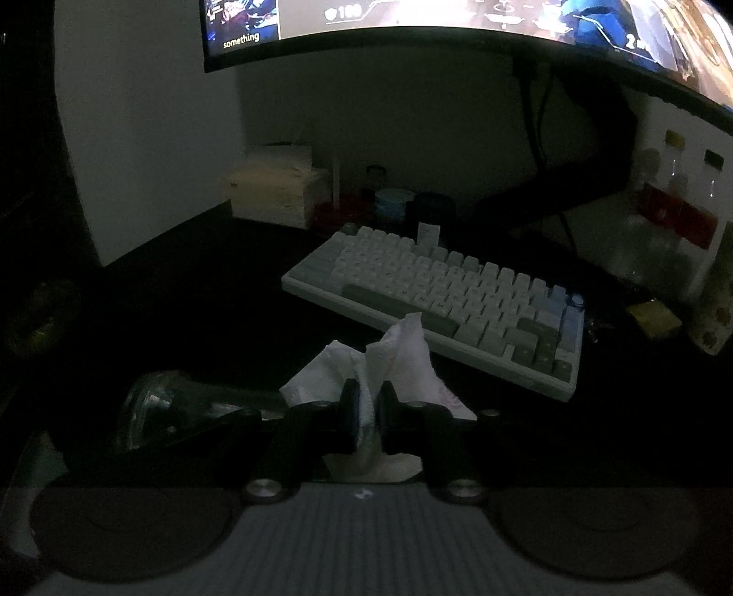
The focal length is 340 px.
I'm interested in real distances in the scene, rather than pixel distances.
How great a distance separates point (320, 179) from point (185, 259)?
0.221 meters

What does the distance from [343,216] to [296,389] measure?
358mm

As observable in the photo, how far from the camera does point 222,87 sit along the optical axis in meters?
0.572

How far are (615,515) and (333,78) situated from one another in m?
0.615

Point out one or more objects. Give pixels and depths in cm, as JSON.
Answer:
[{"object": "crumpled white tissue", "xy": [403, 362], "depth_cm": 13.5}, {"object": "white keyboard", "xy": [440, 294], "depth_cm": 32.0}, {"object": "dark table", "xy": [206, 294], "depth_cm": 35.4}]

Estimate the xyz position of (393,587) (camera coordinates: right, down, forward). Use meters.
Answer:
(0.004, 0.036, 0.035)

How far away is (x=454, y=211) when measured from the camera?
0.417 metres

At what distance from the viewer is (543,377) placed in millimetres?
248

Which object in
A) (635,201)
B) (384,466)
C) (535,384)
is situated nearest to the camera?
(384,466)

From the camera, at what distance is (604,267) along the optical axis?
425 mm

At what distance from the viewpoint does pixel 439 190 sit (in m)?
0.508

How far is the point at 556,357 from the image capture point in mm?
260

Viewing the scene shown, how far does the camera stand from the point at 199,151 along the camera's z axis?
2.286ft

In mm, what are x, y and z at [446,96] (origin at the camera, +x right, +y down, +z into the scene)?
(118, -310, 416)

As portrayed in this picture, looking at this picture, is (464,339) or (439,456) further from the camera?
(464,339)

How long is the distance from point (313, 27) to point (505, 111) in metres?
0.298

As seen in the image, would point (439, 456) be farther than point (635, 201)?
No

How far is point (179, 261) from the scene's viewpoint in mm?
410
